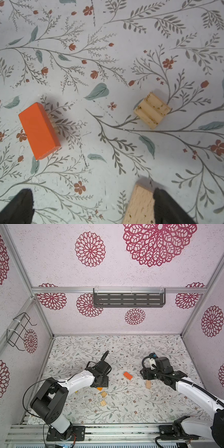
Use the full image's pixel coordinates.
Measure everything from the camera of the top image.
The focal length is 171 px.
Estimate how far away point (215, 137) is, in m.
0.19
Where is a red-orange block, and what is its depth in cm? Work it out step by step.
Pixel: (39, 130)
Opposite edges: (29, 106), (49, 154)
Span in pixels = √((49 − 29)² + (154 − 106)²) = 52 px
Physical span ≈ 6.2 cm
Depth = focal length × physical span / span in pixels = 171 × 6.2 / 52 = 20.4 cm
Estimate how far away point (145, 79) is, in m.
0.22
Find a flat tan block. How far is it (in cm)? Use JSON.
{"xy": [136, 220], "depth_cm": 17.5}
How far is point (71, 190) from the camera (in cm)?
21.0
